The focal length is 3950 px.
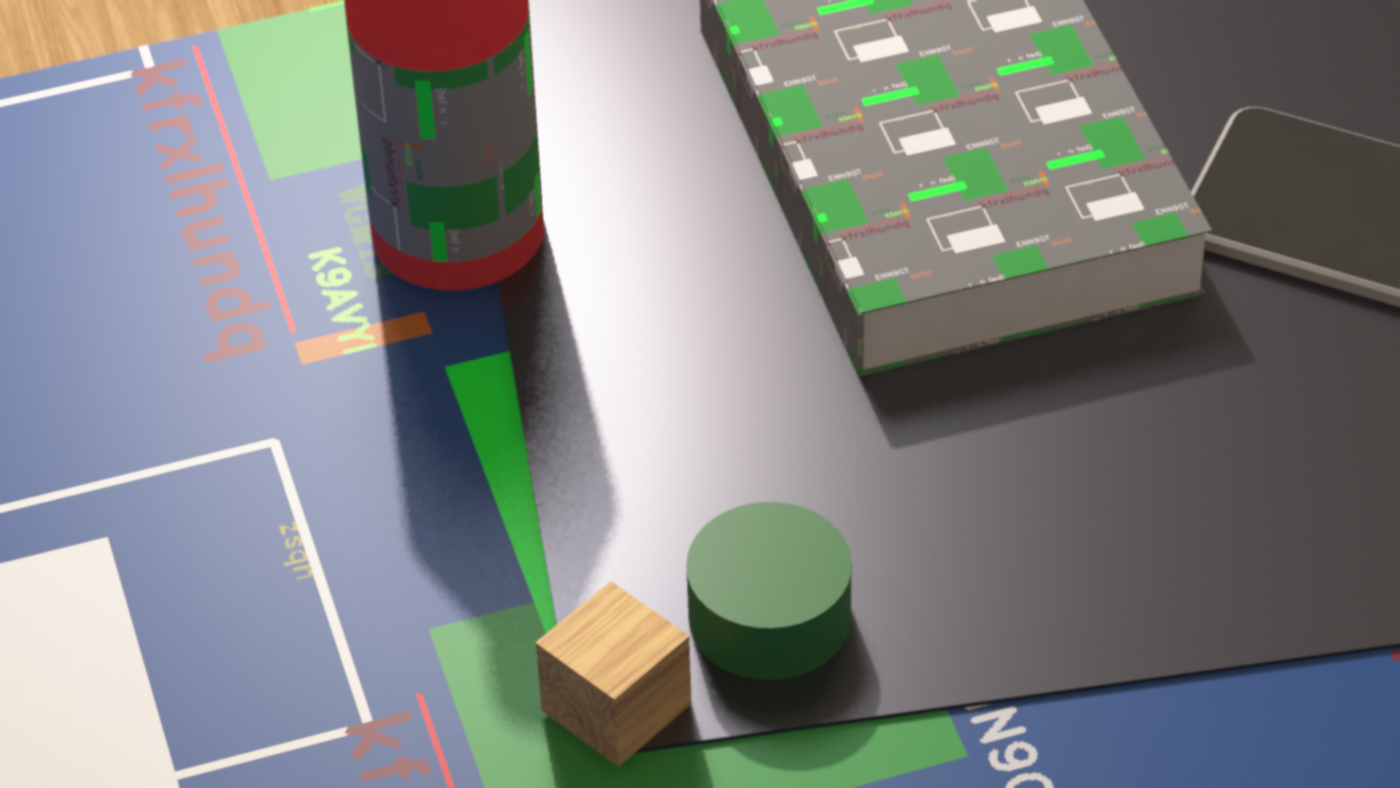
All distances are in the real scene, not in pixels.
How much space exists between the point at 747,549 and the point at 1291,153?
0.297m

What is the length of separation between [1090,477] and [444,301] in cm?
25.2

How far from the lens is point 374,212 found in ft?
4.810

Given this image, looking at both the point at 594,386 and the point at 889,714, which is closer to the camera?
the point at 889,714

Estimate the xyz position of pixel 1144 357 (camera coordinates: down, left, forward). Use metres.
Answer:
(-0.013, -0.162, 1.442)

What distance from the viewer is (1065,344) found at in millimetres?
1447

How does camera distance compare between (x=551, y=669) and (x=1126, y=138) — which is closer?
(x=551, y=669)

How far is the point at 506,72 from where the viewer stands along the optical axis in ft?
4.618

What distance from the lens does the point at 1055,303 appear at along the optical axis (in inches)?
56.88

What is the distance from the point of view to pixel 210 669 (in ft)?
4.444

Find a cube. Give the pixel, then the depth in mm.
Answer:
[614,673], 1300 mm

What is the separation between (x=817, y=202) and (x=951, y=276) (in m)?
0.062

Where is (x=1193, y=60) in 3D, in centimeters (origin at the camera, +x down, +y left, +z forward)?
(-13.1, -19.4, 155.0)

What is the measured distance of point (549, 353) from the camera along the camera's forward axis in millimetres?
1450

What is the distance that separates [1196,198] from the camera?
1.486m

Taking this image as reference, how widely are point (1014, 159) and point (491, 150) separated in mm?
196

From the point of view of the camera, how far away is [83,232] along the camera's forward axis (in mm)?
1501
